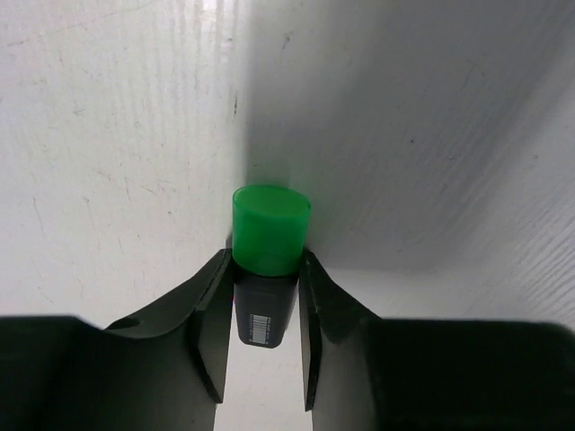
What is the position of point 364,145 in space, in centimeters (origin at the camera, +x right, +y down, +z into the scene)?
(2.6, -2.2, 10.8)

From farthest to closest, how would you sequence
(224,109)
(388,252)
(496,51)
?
1. (388,252)
2. (224,109)
3. (496,51)

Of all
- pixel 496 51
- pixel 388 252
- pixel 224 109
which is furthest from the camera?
pixel 388 252

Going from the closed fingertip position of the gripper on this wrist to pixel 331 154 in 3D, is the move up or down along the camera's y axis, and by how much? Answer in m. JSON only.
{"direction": "up", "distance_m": 0.037}

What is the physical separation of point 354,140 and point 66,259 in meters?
0.151

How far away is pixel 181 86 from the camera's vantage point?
0.102 m

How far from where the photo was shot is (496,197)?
115 millimetres

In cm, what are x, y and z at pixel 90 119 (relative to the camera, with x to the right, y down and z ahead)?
(-6.2, -3.2, 11.4)

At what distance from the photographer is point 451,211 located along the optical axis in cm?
12.1

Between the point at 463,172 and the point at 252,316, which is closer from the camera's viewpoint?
the point at 463,172

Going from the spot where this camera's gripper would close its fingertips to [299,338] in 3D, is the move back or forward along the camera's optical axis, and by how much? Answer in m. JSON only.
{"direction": "forward", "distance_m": 0.049}

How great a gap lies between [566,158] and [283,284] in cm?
9.8

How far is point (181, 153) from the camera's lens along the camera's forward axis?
11.9 centimetres

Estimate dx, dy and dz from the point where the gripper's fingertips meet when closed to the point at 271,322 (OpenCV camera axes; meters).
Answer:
(0.002, 0.027, 0.000)

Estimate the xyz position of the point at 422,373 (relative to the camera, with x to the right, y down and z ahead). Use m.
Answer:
(0.013, 0.014, 0.031)

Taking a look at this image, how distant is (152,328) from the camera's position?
0.225ft

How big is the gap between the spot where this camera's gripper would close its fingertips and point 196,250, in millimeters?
32

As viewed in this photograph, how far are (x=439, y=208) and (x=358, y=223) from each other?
0.093 feet

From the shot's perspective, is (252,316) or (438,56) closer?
(438,56)

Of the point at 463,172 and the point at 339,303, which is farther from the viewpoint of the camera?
the point at 463,172

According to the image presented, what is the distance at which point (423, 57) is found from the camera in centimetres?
8.8

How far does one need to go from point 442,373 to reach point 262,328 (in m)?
0.128

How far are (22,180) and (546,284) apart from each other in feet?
0.703

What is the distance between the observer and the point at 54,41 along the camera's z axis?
0.098m

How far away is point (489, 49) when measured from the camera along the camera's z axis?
8.5cm

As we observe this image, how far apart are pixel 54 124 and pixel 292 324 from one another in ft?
0.460

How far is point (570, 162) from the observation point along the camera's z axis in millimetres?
103
